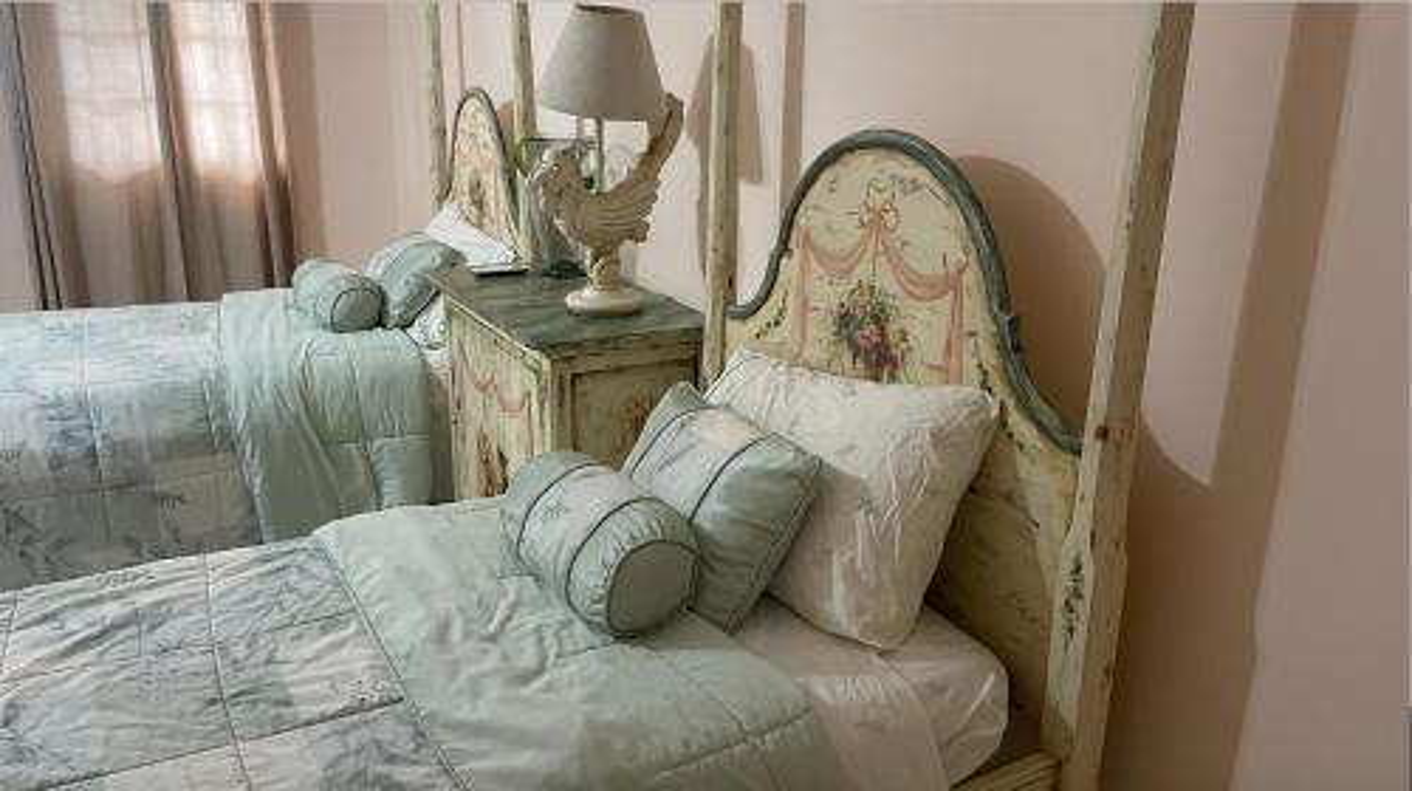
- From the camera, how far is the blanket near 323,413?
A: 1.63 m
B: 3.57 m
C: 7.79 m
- B
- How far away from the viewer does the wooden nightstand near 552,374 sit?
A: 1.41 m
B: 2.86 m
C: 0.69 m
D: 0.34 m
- B
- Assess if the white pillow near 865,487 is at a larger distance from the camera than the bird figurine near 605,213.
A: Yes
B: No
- B
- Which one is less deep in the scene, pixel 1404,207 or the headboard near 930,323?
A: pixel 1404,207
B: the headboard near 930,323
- A
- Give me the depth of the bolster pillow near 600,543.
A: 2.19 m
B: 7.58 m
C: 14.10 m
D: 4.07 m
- A
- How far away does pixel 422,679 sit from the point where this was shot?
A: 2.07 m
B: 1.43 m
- A
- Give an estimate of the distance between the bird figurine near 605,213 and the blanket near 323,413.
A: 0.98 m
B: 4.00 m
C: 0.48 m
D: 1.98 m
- A
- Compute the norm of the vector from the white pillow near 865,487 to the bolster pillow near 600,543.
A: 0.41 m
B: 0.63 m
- A
